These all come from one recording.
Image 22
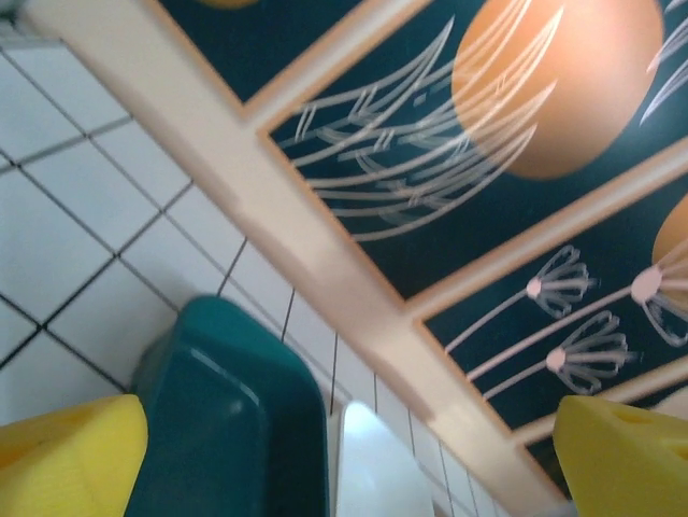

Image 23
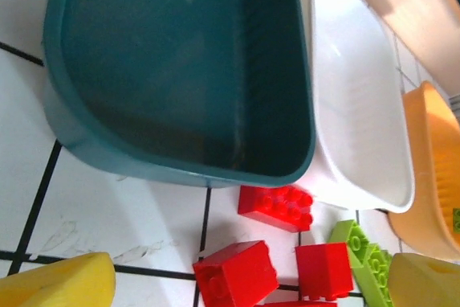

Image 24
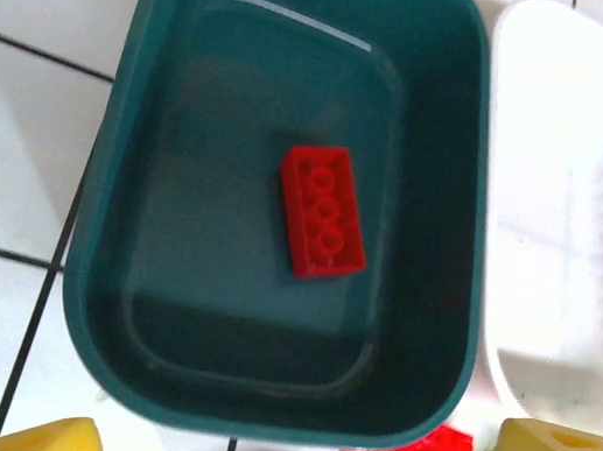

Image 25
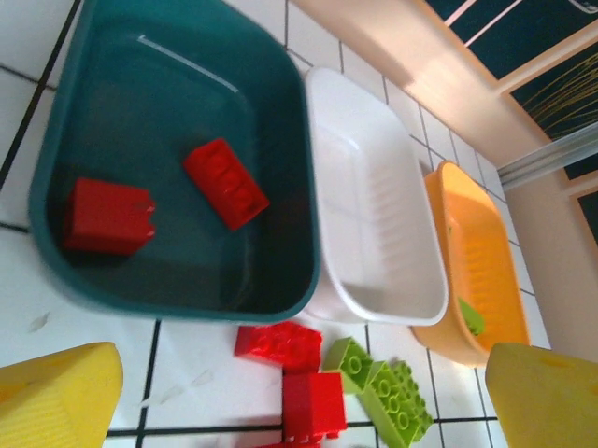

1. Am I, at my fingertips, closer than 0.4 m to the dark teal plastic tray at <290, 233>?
Yep
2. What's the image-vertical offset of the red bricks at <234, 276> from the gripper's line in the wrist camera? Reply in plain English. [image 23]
The gripper's vertical error to the red bricks at <234, 276>, expressed in its own frame, is 0.074 m down.
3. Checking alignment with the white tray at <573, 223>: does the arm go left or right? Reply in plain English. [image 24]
The white tray at <573, 223> lies to the gripper's right.
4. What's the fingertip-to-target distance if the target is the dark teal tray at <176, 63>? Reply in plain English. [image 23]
The straight-line distance between the gripper tips and the dark teal tray at <176, 63> is 0.182 m.
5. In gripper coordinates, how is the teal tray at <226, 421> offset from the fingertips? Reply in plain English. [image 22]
In gripper coordinates, the offset from the fingertips to the teal tray at <226, 421> is 0.101 m left, 0.212 m down and 0.195 m forward.
